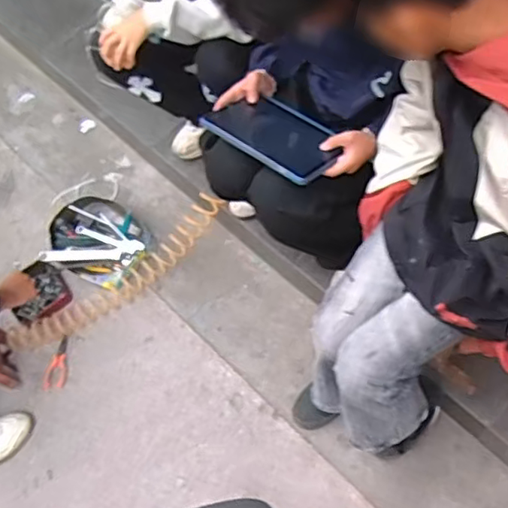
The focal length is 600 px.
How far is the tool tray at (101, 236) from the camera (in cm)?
172.9
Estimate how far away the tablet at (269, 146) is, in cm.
116.9
